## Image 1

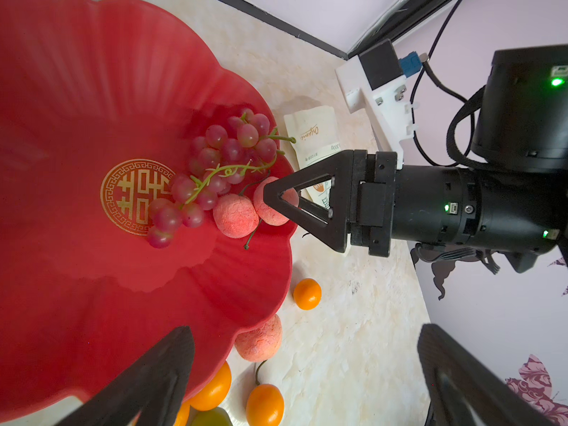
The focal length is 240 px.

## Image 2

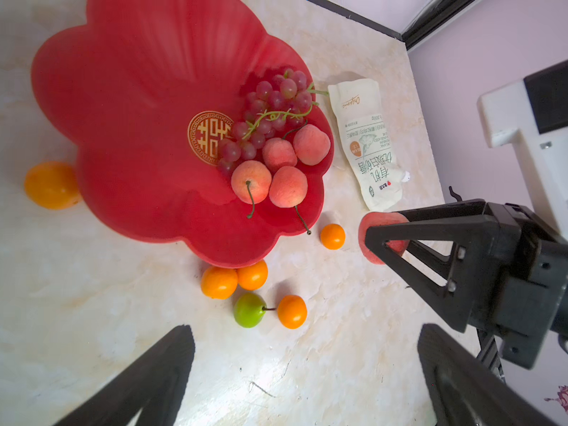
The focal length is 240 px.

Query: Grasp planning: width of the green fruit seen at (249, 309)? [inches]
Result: About 1.2 in
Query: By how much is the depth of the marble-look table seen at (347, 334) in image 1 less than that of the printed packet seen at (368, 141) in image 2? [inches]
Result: 3.0 in
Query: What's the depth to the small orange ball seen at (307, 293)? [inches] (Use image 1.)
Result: About 10.5 in
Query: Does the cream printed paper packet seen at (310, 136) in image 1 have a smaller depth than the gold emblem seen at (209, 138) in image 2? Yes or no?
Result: No
